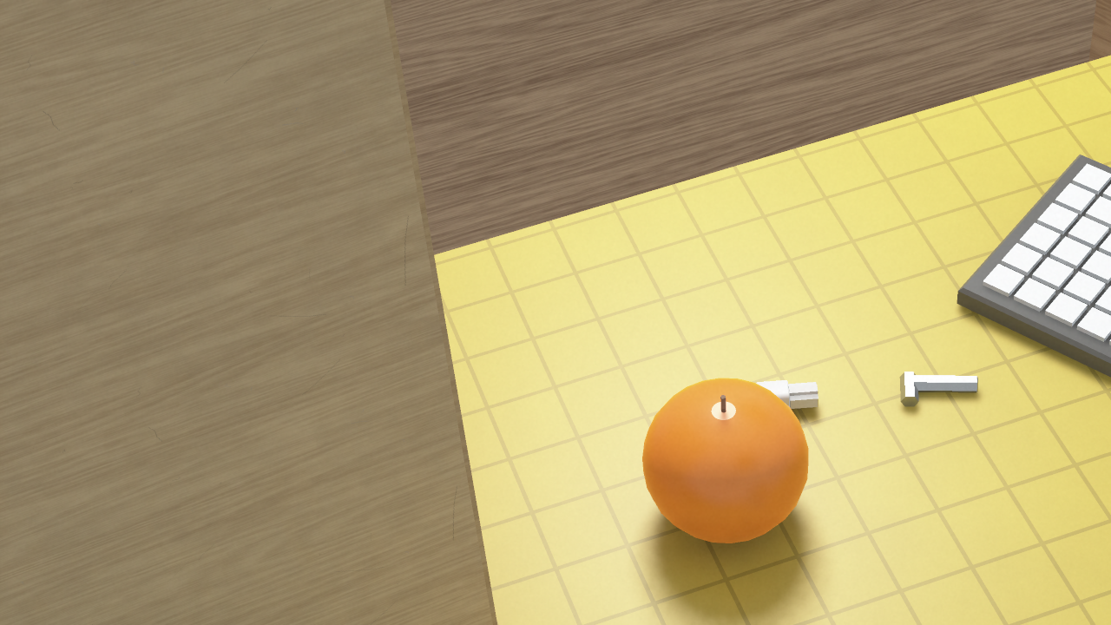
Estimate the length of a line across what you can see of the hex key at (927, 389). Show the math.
True span ~ 4.0 cm
Endpoints: (900, 389), (977, 389)
Span in pixels = 977 - 900 = 77 px
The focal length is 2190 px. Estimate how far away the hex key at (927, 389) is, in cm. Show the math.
Distance = focal length * true span / span in pixels = 2190 * 4.0 / 77 = 113.8 cm
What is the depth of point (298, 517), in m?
0.924
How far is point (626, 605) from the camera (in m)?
1.074
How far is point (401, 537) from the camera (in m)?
0.961
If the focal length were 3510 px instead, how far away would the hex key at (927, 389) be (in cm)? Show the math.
Distance = focal length * true span / span in pixels = 3510 * 4.0 / 77 = 182.3 cm
